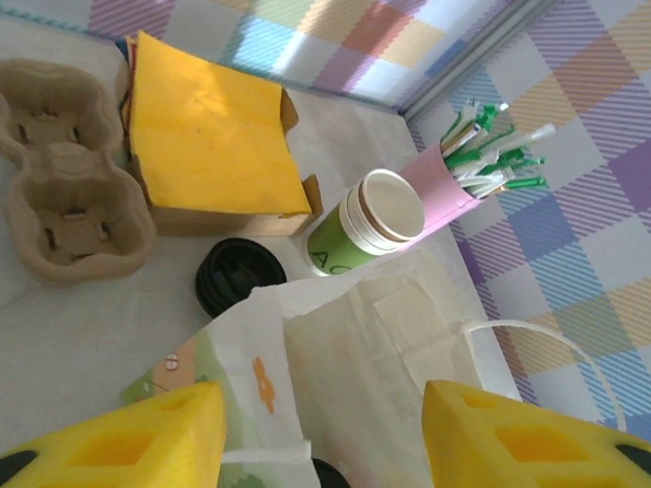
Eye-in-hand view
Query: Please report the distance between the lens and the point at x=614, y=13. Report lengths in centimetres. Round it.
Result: 63
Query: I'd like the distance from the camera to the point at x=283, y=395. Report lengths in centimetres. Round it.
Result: 17
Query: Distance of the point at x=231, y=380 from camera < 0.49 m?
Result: yes
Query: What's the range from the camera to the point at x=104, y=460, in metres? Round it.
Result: 0.07
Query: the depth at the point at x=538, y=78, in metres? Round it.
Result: 0.72
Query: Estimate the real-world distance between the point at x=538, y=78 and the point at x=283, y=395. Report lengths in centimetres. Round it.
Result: 75
